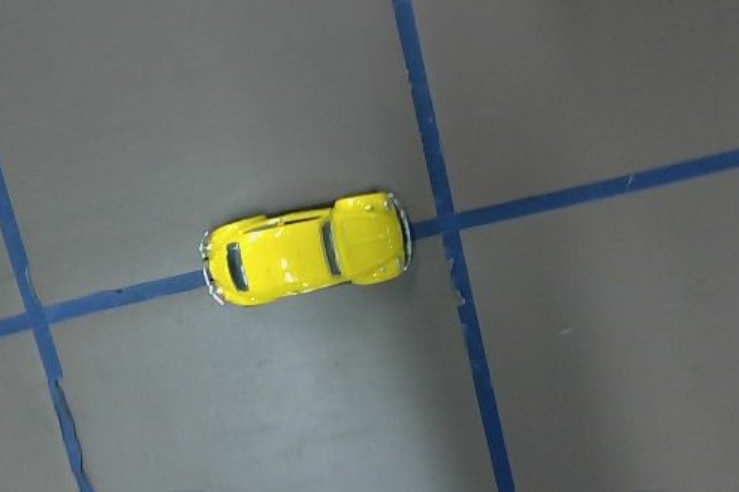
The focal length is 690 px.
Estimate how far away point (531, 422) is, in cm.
35.2
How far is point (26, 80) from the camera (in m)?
0.343
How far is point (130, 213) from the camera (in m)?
0.348
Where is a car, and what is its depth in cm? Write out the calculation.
Pixel: (261, 259)
Opposite edges: (202, 271), (409, 230)
Size in the image = sqrt((409 - 202)**2 + (271 - 230)**2) = 211 px
Physical size ~ 10.6 cm
Depth = focal length * physical size / size in the image = 690 * 10.6 / 211 = 34.7 cm
